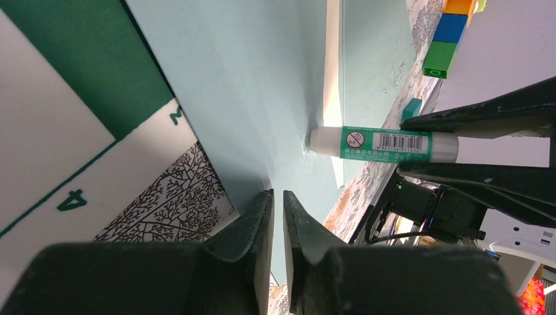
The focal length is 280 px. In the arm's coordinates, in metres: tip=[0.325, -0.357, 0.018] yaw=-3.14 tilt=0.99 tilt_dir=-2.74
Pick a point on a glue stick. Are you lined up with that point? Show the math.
Glue stick: at (387, 146)
Spot straight below the gripper: (267, 192)
Error right in the image: about 0.048 m
Error up in the image: about 0.021 m
Image right, in the arm's axes = (cos(yaw), sin(yaw)) = (cos(-3.14), sin(-3.14)) = (-1.000, -0.002)
Image up, in the arm's axes = (-sin(yaw), cos(yaw)) = (0.002, -1.000)
Move = error right * image right + error up * image up = 0.048 * (-1.000, -0.002) + 0.021 * (0.002, -1.000) = (-0.048, -0.021) m
New position = tip + move = (0.325, -0.357) + (-0.048, -0.021) = (0.277, -0.378) m
Length of the move = sqrt((-0.048)^2 + (-0.021)^2) = 0.052 m
Lined up (within 0.02 m)? 0.052 >= 0.02, so no
